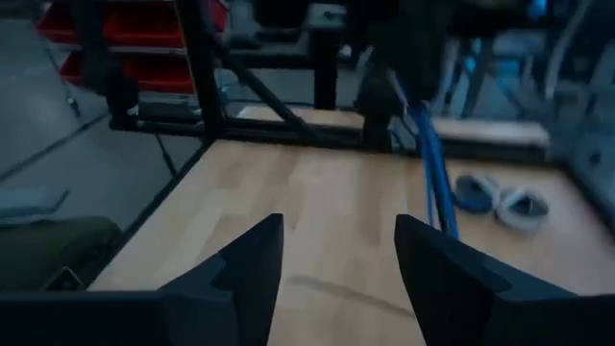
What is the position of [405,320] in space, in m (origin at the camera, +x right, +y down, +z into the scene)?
(0.114, 0.177, 0.369)

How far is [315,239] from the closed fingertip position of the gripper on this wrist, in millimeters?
374

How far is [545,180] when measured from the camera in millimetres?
576

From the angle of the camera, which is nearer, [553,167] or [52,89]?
[553,167]

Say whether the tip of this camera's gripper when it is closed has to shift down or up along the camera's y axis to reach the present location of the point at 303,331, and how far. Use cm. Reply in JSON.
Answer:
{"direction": "down", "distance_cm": 16.6}

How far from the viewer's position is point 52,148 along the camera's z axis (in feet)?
6.167

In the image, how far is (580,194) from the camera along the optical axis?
541 millimetres

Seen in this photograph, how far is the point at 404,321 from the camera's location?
368mm

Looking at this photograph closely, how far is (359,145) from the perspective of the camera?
65.6 centimetres

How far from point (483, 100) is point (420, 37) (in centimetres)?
274.9

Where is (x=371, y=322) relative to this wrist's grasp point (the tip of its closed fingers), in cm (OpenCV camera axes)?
(6.3, 15.9, 25.8)

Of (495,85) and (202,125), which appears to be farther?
(495,85)

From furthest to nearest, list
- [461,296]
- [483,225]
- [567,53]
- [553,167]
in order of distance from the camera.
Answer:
[567,53] > [553,167] > [483,225] > [461,296]

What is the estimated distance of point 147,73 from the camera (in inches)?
77.84

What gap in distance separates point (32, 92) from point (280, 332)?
10.881 feet

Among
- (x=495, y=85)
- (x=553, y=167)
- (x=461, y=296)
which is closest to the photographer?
(x=461, y=296)

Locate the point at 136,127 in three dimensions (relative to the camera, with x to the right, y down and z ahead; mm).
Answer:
(-420, -112, 743)

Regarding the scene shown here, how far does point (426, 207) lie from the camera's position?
0.530m

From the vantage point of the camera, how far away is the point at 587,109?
2.319 m

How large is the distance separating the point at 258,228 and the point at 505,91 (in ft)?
9.945

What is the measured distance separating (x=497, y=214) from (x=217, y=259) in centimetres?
53.4

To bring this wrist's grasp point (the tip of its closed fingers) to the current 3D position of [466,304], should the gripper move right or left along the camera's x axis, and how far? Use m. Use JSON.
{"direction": "right", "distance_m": 0.022}

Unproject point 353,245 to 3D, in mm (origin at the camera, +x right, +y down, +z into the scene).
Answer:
(65, 108, 465)

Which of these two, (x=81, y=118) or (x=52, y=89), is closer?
(x=81, y=118)

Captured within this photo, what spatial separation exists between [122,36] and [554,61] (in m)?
2.546

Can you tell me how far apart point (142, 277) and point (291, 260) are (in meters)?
0.205

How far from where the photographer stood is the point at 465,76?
2289 millimetres
